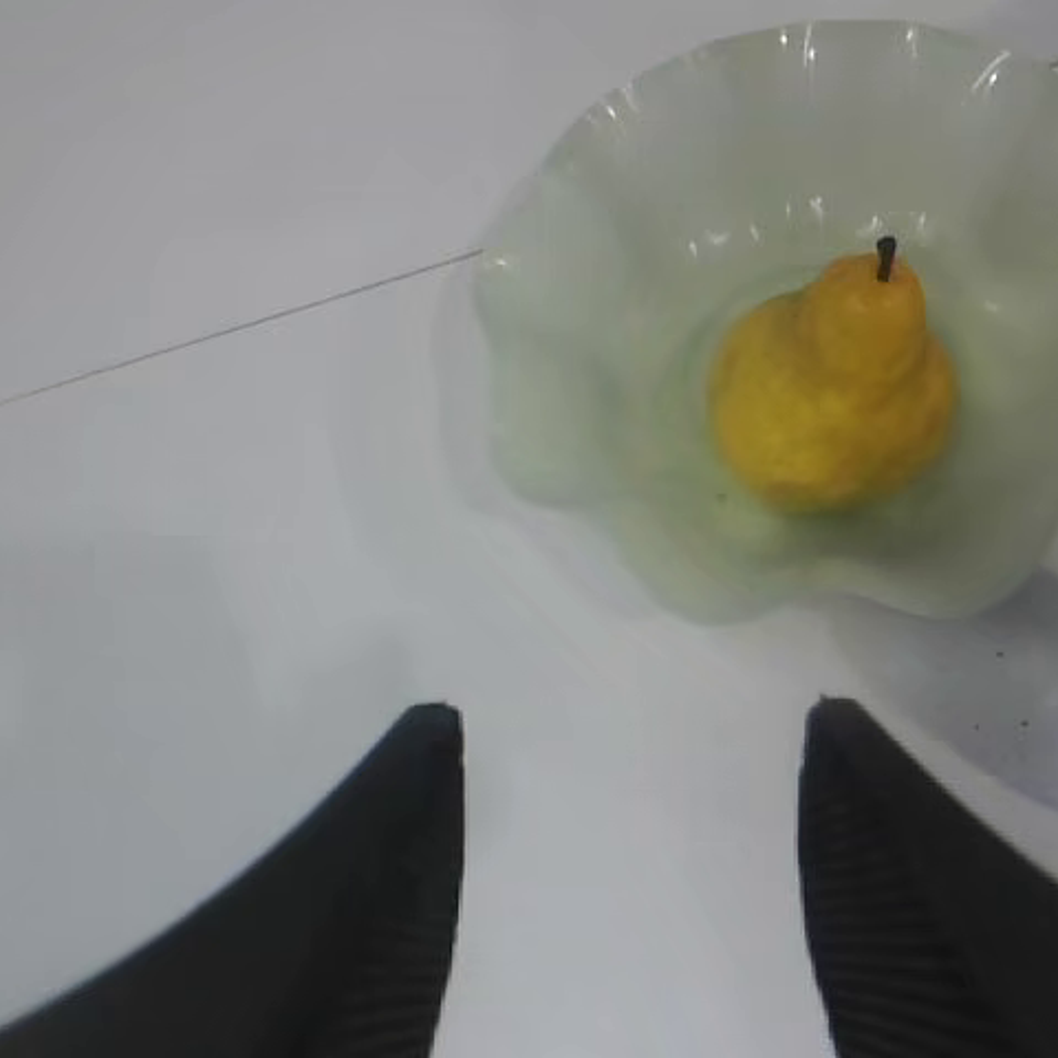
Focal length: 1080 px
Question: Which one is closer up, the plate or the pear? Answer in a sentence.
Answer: That would be the pear.

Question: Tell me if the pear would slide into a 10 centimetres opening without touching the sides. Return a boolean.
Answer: True

